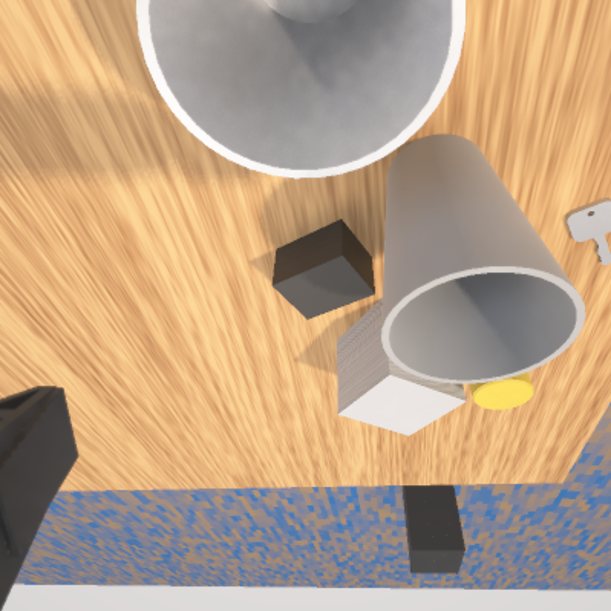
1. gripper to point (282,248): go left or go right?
Left.
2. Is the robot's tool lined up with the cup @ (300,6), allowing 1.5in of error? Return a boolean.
False
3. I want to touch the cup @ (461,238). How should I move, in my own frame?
Right 1.9in, up 0.2in, forward 3.6in.
